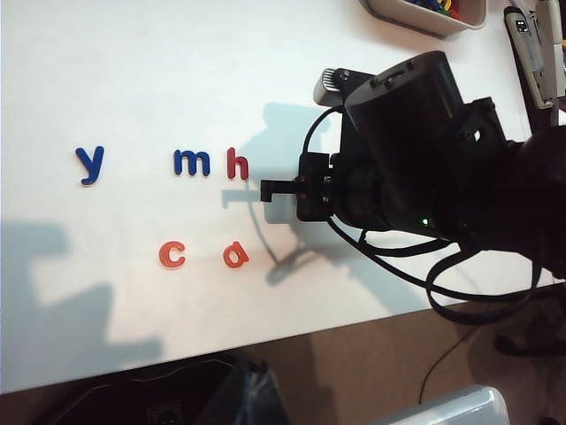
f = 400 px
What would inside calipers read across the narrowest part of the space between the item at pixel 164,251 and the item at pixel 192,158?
64 mm

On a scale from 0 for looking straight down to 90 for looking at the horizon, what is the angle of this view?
26 degrees

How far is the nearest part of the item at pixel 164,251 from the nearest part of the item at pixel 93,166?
80 mm

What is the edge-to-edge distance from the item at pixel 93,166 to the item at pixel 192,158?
60 mm

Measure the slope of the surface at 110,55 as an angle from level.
0 degrees

